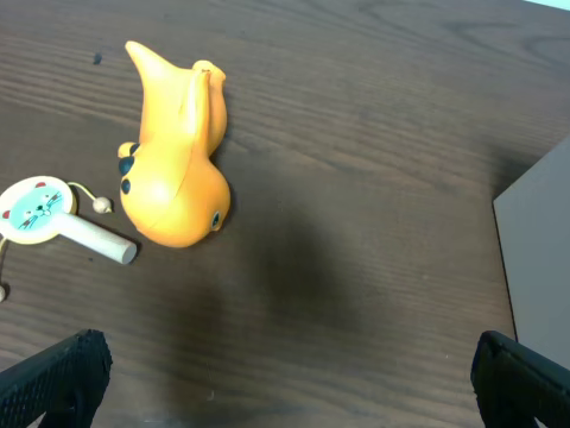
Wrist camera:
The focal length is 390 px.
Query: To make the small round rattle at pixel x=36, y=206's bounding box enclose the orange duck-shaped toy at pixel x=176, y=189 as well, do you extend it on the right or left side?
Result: right
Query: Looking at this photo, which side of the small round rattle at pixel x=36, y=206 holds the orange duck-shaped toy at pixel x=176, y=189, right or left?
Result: right
